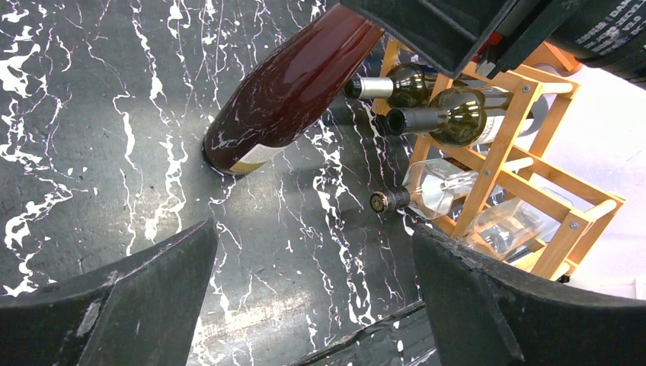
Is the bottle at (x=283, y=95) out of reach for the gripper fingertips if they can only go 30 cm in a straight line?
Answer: No
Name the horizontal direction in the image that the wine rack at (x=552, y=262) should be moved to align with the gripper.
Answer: Left
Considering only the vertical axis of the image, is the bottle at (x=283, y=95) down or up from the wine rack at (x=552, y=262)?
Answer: Up
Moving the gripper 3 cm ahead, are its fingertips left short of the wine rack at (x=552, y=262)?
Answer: Yes
